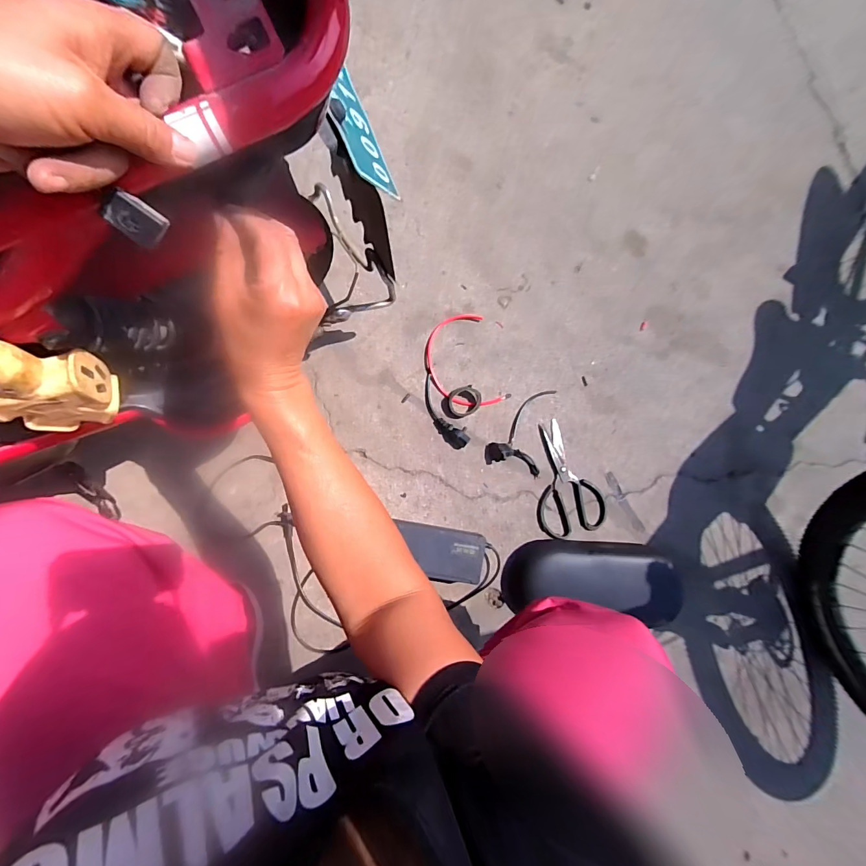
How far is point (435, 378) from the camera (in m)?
0.764
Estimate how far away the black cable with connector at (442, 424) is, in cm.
75.3
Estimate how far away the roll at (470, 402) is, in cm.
75.4
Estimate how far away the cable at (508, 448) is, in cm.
76.8
